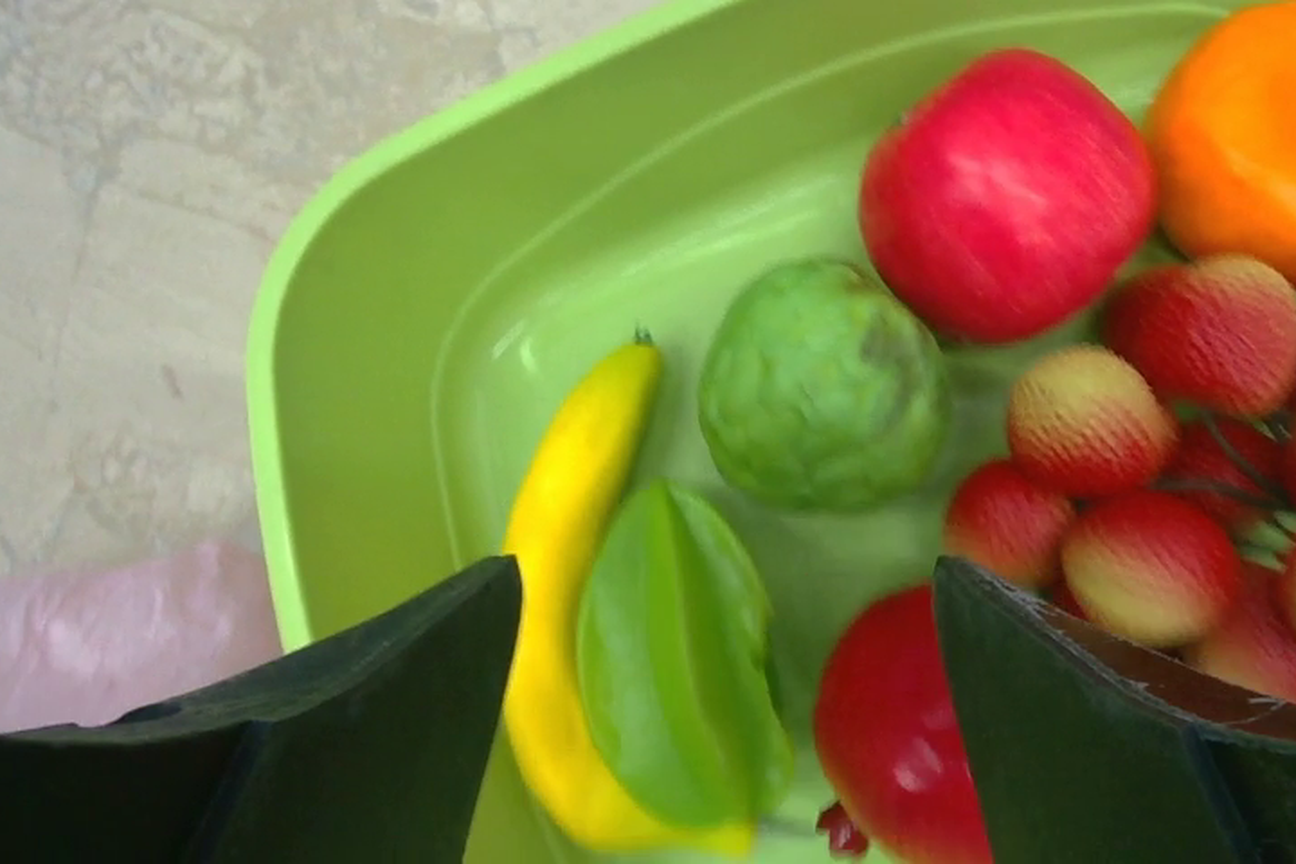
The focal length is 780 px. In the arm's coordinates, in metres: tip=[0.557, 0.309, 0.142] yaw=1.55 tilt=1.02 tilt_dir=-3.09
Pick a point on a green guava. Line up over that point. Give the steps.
Green guava: pixel (823, 382)
Spot straight below the gripper: (759, 589)
Gap right in the image: about 0.019 m
Gap up in the image: about 0.048 m
Image right, in the arm's axes = (cos(yaw), sin(yaw)) = (cos(1.55), sin(1.55)) = (0.021, 1.000)
Image up, in the arm's axes = (-sin(yaw), cos(yaw)) = (-1.000, 0.021)
Move = gap right * image right + gap up * image up = 0.019 * (0.021, 1.000) + 0.048 * (-1.000, 0.021) = (-0.048, 0.020) m
New position = tip + move = (0.557, 0.309) + (-0.048, 0.020) = (0.509, 0.329) m
Length of the move = sqrt((-0.048)^2 + 0.020^2) = 0.052 m
Lined up already (within 0.02 m)? 0.052 >= 0.02, so no
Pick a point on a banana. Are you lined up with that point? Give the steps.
Banana: pixel (564, 522)
Spot straight below the gripper: (759, 589)
Gap right in the image: about -0.058 m
Gap up in the image: about 0.019 m
Image right, in the arm's axes = (cos(yaw), sin(yaw)) = (cos(1.55), sin(1.55)) = (0.021, 1.000)
Image up, in the arm's axes = (-sin(yaw), cos(yaw)) = (-1.000, 0.021)
Move = gap right * image right + gap up * image up = -0.058 * (0.021, 1.000) + 0.019 * (-1.000, 0.021) = (-0.020, -0.058) m
New position = tip + move = (0.557, 0.309) + (-0.020, -0.058) = (0.537, 0.251) m
Length of the move = sqrt((-0.020)^2 + (-0.058)^2) = 0.061 m
Lined up (within 0.02 m)? 0.061 >= 0.02, so no
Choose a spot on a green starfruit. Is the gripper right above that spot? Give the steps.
Green starfruit: pixel (679, 657)
Spot straight below the gripper: (759, 589)
Gap right in the image: about -0.021 m
Gap up in the image: about -0.018 m
Image right, in the arm's axes = (cos(yaw), sin(yaw)) = (cos(1.55), sin(1.55)) = (0.021, 1.000)
Image up, in the arm's axes = (-sin(yaw), cos(yaw)) = (-1.000, 0.021)
Move = gap right * image right + gap up * image up = -0.021 * (0.021, 1.000) + (-0.018) * (-1.000, 0.021) = (0.018, -0.021) m
New position = tip + move = (0.557, 0.309) + (0.018, -0.021) = (0.575, 0.288) m
Length of the move = sqrt(0.018^2 + (-0.021)^2) = 0.028 m
Lined up (within 0.02 m)? 0.028 >= 0.02, so no
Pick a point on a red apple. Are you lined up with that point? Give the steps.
Red apple: pixel (1008, 189)
Spot straight below the gripper: (759, 589)
Gap right in the image: about 0.065 m
Gap up in the image: about 0.095 m
Image right, in the arm's axes = (cos(yaw), sin(yaw)) = (cos(1.55), sin(1.55)) = (0.021, 1.000)
Image up, in the arm's axes = (-sin(yaw), cos(yaw)) = (-1.000, 0.021)
Move = gap right * image right + gap up * image up = 0.065 * (0.021, 1.000) + 0.095 * (-1.000, 0.021) = (-0.094, 0.067) m
New position = tip + move = (0.557, 0.309) + (-0.094, 0.067) = (0.463, 0.376) m
Length of the move = sqrt((-0.094)^2 + 0.067^2) = 0.115 m
Lined up (within 0.02 m)? 0.115 >= 0.02, so no
